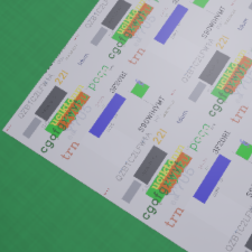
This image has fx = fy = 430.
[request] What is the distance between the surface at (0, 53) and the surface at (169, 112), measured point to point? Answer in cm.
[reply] ~13.8 cm
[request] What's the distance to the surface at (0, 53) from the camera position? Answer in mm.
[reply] ~334 mm
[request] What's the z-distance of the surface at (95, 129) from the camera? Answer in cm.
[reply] ~30.8 cm
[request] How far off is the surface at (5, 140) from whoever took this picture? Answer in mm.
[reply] ~310 mm
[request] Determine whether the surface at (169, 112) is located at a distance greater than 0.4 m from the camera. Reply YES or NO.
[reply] NO
